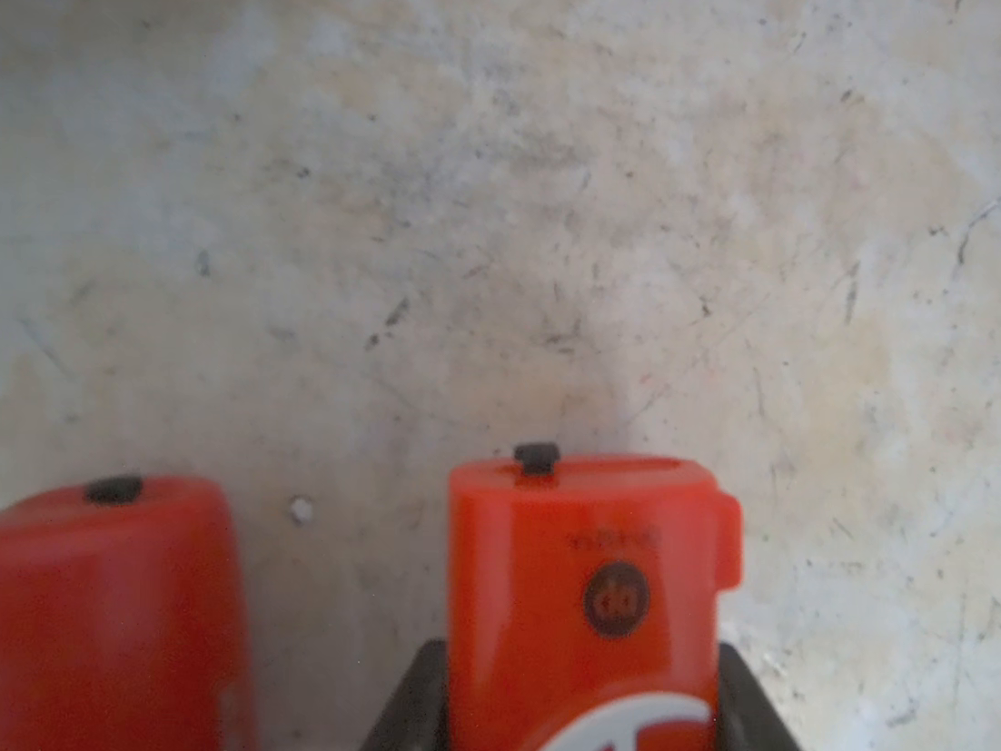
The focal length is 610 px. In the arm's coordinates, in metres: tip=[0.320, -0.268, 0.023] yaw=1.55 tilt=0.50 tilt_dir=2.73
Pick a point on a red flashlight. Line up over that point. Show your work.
Red flashlight: at (583, 566)
Spot straight below the gripper: (562, 659)
Gap right in the picture ≈ -0.004 m
Gap up in the picture ≈ 0.025 m
Picture right, in the arm's axes = (cos(yaw), sin(yaw)) = (cos(1.55), sin(1.55)) = (0.021, 1.000)
Picture up, in the arm's axes = (-sin(yaw), cos(yaw)) = (-1.000, 0.021)
Move = gap right × picture right + gap up × picture up = -0.004 × (0.021, 1.000) + 0.025 × (-1.000, 0.021) = (-0.025, -0.003) m
New position = tip + move = (0.320, -0.268) + (-0.025, -0.003) = (0.295, -0.271) m
Distance to move = √((-0.025)² + (-0.003)²) = 0.025 m
Lined up before the move (within 0.02 m)? 0.025 ≥ 0.02, so no
